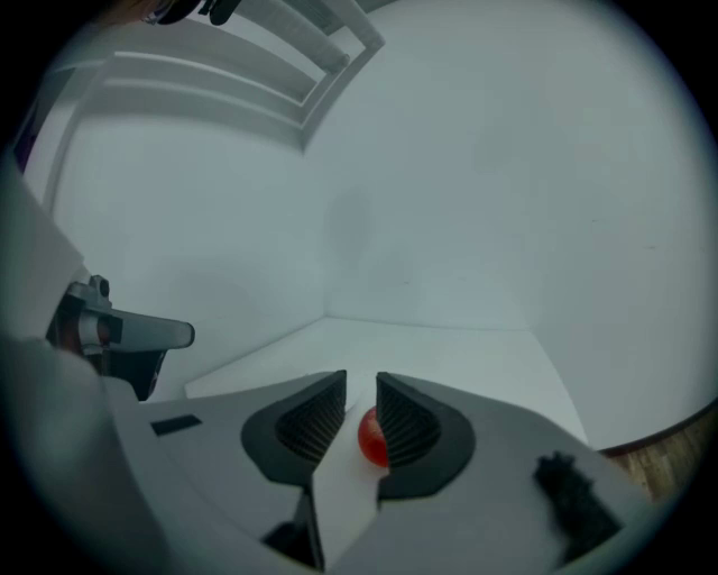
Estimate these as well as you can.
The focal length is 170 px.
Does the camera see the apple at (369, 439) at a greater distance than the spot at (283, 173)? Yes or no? no
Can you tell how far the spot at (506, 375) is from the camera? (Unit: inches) About 9.9 in from the camera.
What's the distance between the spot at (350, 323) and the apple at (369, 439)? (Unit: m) Roughly 0.498 m.
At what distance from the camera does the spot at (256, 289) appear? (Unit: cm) I'd estimate 53.2 cm.
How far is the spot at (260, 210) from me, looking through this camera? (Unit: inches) Approximately 21.3 in.
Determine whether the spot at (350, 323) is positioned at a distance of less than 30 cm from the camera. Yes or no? no
